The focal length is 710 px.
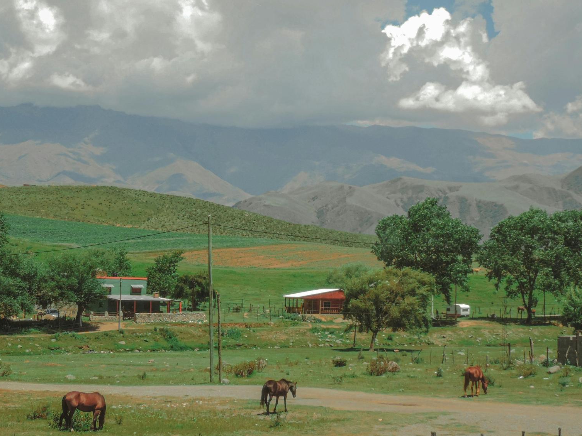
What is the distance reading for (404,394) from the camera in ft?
133

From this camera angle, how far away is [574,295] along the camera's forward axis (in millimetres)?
60676

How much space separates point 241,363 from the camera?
5276 cm

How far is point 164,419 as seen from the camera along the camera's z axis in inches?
1157

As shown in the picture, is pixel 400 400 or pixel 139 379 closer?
pixel 400 400

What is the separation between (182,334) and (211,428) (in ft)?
165

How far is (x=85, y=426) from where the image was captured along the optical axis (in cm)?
2725

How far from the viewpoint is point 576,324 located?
2337 inches

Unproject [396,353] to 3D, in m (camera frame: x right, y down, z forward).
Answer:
(9.84, 12.71, 66.22)

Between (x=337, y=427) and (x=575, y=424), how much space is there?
987 cm

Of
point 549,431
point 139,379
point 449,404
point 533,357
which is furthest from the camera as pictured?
point 533,357

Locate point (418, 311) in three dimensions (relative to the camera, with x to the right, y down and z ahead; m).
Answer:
(12.07, 8.87, 67.13)

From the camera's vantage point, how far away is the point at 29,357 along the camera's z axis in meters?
61.1

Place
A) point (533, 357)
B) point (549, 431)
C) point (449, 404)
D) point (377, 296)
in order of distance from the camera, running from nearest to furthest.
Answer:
point (549, 431), point (449, 404), point (533, 357), point (377, 296)

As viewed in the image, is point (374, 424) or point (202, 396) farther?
point (202, 396)

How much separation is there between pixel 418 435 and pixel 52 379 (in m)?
26.8

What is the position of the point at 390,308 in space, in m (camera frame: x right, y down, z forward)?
(9.25, 8.44, 66.06)

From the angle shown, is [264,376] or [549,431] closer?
[549,431]

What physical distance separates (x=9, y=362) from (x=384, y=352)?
33.2 meters

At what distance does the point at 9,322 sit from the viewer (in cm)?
7602

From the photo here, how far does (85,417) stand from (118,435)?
3337mm

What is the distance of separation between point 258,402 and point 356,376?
47.5ft

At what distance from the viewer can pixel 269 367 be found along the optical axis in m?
56.1
